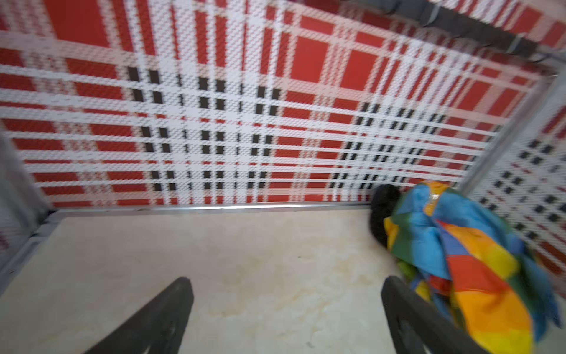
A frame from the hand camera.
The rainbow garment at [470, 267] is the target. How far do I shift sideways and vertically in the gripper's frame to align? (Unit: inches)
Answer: right: 12.5 in, down: 7.7 in
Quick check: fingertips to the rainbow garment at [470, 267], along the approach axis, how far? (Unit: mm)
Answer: around 170 mm
